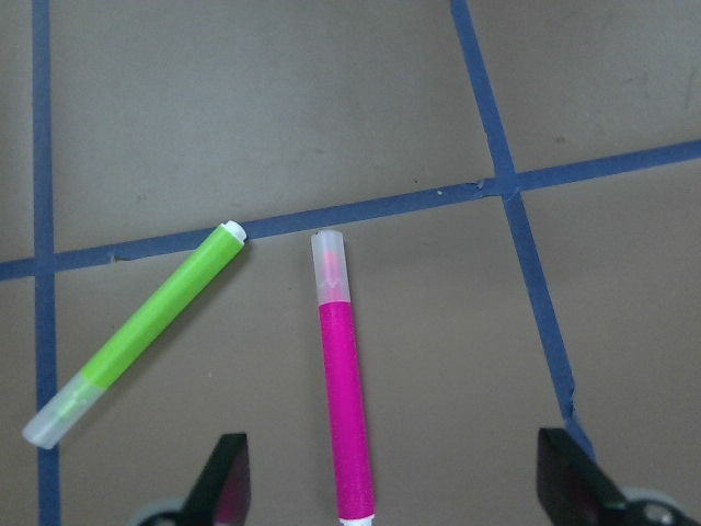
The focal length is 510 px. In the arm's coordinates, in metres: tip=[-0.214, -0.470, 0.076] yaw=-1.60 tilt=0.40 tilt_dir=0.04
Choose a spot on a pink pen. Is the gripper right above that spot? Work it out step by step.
Pink pen: at (354, 492)
Spot straight below the gripper: (385, 437)
Gap right in the image ~ -0.014 m
Gap up in the image ~ -0.021 m
Image right, in the arm's axes = (cos(yaw), sin(yaw)) = (cos(-1.60), sin(-1.60)) = (-0.029, -1.000)
Image up, in the arm's axes = (-sin(yaw), cos(yaw)) = (1.000, -0.029)
Move = gap right * image right + gap up * image up = -0.014 * (-0.029, -1.000) + (-0.021) * (1.000, -0.029) = (-0.021, 0.015) m
Target = tip + move = (-0.214, -0.470) + (-0.021, 0.015) = (-0.235, -0.455) m
Length of the move = sqrt((-0.021)**2 + 0.015**2) = 0.026 m
Lined up (within 0.02 m)? 0.026 >= 0.02, so no
